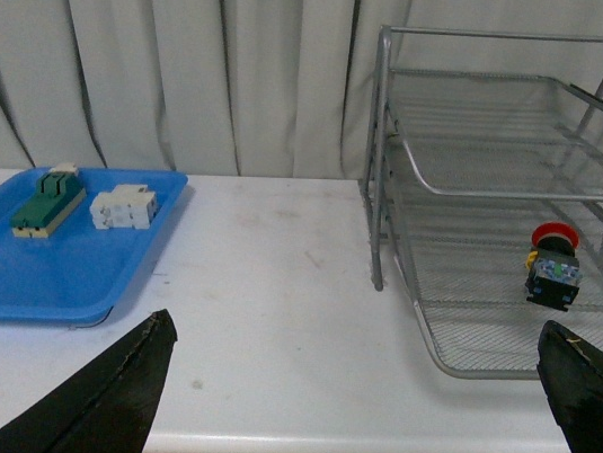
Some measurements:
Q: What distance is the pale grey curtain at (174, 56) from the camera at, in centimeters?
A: 62.8 centimeters
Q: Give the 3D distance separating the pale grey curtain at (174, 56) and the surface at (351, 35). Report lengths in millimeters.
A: 248 millimeters
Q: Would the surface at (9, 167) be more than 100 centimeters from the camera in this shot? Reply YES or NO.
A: NO
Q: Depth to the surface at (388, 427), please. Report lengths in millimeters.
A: 366 millimeters
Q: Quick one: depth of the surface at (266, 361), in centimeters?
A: 42.3 centimeters
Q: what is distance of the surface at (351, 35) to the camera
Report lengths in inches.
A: 23.9 inches
